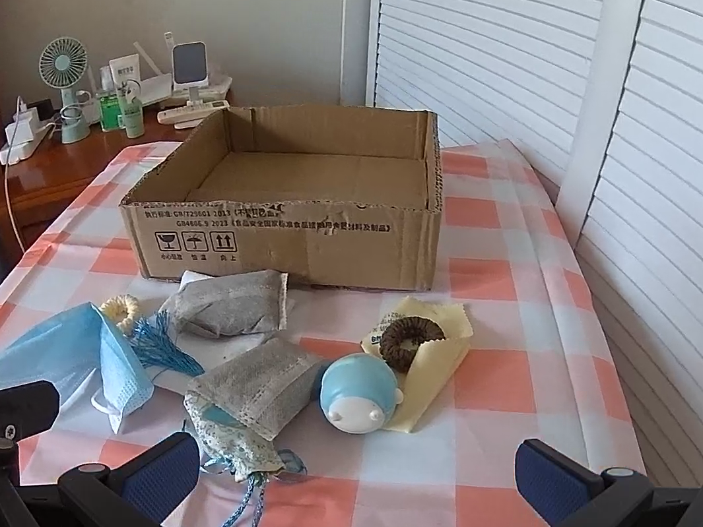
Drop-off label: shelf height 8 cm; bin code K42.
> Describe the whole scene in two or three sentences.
An open cardboard box sits on a table covered with a pink and white checked cloth. In front of it are grey fabric packets, a blue face mask, a small patterned pouch, a light blue and white rounded toy and a dark ring-shaped item on a yellow wrapper. A wooden surface with a small fan and bottles is at the back left, and white slatted panels are on the right.
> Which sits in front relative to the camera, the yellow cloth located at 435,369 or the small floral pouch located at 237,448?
The small floral pouch
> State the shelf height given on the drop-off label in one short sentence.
The shelf height is 8 cm.
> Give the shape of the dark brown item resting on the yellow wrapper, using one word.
Ring
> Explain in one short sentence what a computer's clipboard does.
It temporarily holds copied or cut data so it can be pasted elsewhere.
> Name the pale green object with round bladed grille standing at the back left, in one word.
Fan
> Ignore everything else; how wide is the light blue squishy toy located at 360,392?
48 millimeters
